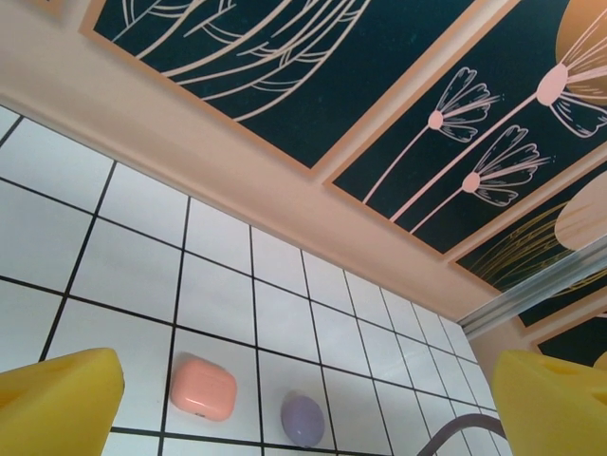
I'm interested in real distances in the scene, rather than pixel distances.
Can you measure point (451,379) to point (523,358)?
685mm
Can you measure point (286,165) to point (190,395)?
330mm
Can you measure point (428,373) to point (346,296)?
198mm
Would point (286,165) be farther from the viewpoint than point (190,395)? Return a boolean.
true
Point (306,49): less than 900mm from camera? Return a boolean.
true
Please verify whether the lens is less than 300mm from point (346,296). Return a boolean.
false
